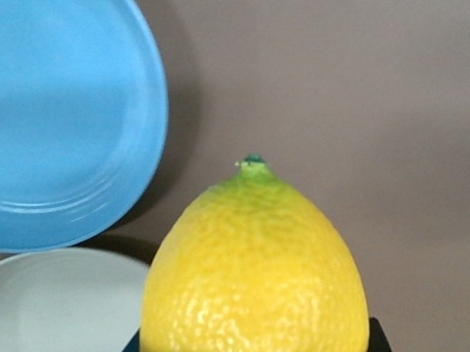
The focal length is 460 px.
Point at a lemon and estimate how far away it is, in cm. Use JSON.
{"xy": [256, 314], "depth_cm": 10.5}
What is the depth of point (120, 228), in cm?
31.0
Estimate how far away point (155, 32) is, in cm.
26.3
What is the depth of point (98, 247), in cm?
31.4
